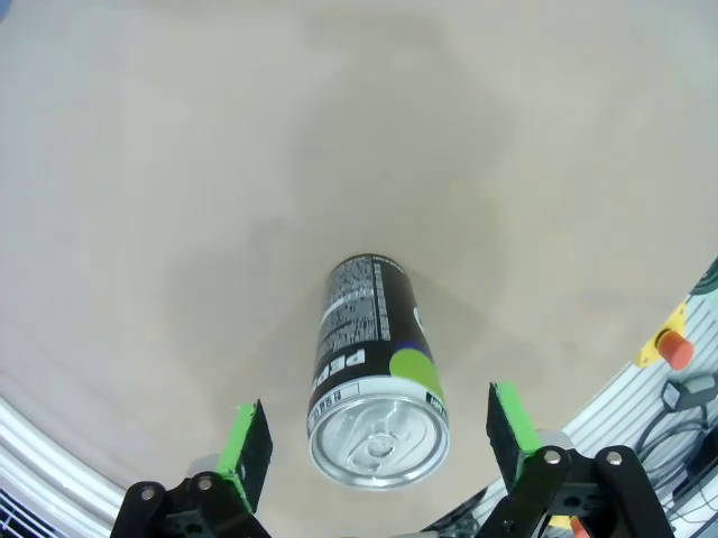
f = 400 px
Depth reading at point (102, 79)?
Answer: 20.1 centimetres.
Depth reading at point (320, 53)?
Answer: 20.8 centimetres.
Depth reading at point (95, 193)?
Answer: 23.2 centimetres.
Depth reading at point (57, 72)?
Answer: 19.4 centimetres.
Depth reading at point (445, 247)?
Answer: 25.9 centimetres.
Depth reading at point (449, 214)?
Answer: 25.0 centimetres.
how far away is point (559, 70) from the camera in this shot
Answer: 21.2 centimetres.
